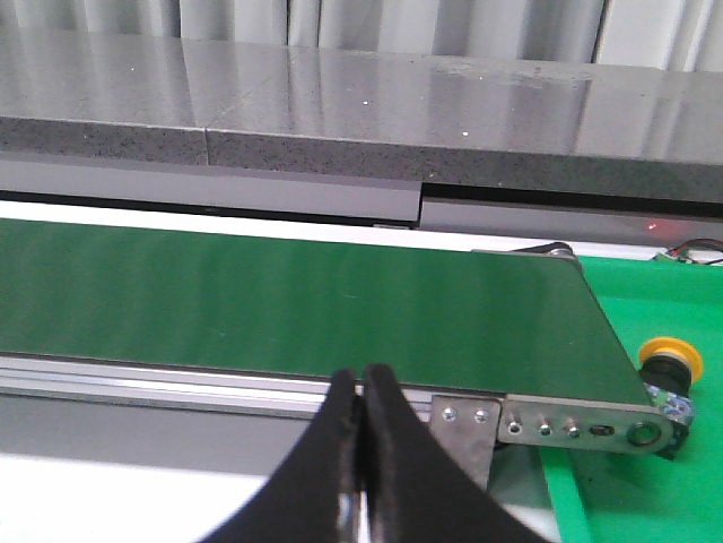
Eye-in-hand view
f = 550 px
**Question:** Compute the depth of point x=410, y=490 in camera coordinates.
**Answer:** About 7.1 cm from the camera.

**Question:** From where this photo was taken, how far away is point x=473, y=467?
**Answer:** I'd estimate 29.3 cm.

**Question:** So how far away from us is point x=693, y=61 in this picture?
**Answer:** Depth: 102.0 cm.

